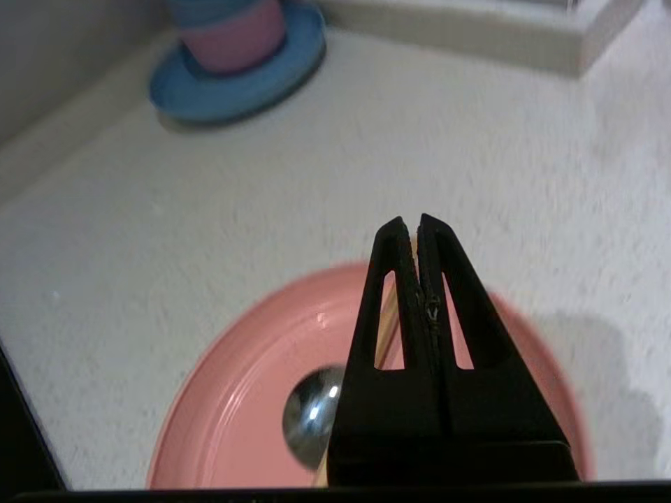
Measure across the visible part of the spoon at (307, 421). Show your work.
Actual size ≈ 4.7 cm
Edges: (298, 461), (320, 368)
Apparent size = √((320 - 298)² + (461 - 368)²) = 96 px
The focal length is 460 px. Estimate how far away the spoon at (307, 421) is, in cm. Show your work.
Distance from the camera = focal length · actual size / apparent size = 460 · 4.7 / 96 = 22.5 cm
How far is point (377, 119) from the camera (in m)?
0.37
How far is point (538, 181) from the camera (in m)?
0.28
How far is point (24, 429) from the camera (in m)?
0.28
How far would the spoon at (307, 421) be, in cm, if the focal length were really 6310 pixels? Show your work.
Distance from the camera = focal length · actual size / apparent size = 6310 · 4.7 / 96 = 308.9 cm
